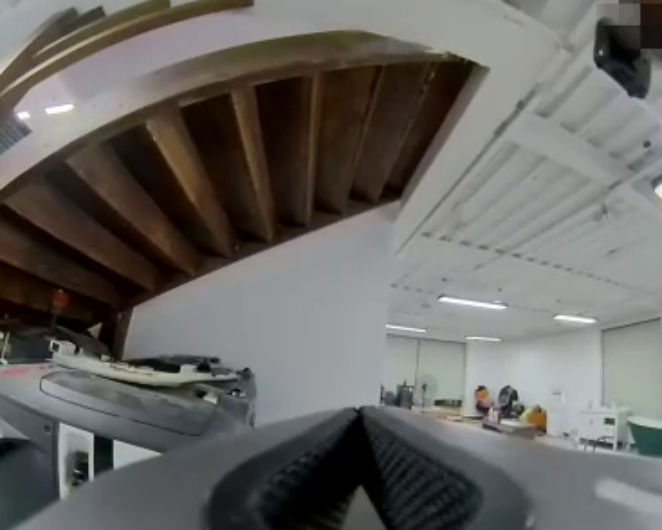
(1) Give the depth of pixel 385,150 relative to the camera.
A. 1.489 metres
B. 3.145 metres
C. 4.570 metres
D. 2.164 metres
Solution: A
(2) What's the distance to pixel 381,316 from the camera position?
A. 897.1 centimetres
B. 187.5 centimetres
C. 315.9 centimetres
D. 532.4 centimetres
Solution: B
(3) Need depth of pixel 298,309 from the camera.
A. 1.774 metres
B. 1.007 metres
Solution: A
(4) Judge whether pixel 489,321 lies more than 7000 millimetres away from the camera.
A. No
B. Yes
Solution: A
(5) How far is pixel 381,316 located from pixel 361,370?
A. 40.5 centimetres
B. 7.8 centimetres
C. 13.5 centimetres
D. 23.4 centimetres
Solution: A
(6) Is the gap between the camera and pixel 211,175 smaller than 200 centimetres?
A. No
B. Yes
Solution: B
